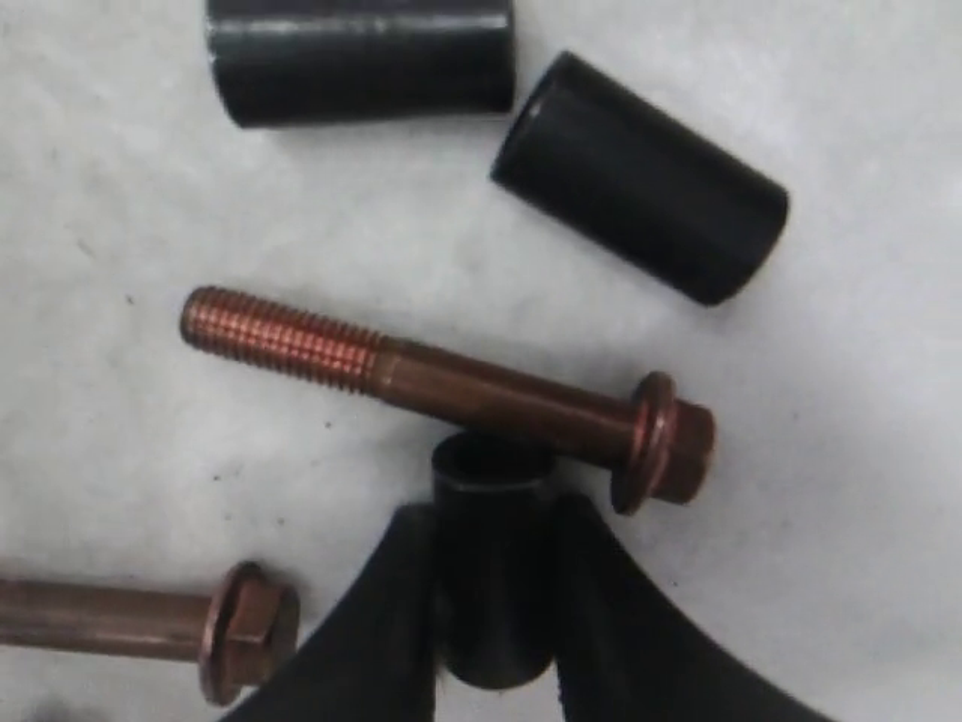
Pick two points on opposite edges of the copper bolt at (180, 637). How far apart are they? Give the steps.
Physical size: about 4.0 cm
Edge pixels: (43, 648), (296, 629)
Size in the image = sqrt((296 - 43)^2 + (648 - 629)^2) = 254 px
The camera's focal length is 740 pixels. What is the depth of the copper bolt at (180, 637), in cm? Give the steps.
Distance = focal length * physical size / size in the image = 740 * 4.0 / 254 = 11.7 cm
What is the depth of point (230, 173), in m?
0.11
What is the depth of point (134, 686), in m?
0.14
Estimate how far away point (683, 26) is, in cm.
10.3
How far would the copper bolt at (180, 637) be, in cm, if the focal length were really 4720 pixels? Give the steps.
Distance = focal length * physical size / size in the image = 4720 * 4.0 / 254 = 74.3 cm
